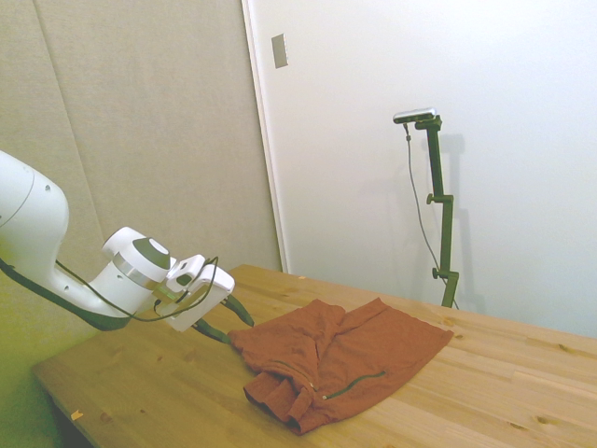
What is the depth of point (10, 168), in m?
0.45
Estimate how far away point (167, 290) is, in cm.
76.1
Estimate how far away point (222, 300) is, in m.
0.80
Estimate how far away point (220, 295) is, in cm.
78.3
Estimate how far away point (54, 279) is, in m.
0.56
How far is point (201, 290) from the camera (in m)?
0.79
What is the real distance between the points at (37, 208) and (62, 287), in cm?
15.9
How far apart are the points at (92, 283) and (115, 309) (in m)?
0.07
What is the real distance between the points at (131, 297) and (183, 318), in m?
0.19
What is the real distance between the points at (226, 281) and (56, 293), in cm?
30.1
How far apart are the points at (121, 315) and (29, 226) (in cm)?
24.5
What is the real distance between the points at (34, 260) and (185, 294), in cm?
31.3
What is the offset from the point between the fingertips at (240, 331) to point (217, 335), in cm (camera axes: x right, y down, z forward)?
-5.2, 0.9, 0.0
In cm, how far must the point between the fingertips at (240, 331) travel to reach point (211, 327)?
6.8
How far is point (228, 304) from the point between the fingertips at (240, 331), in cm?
9.3
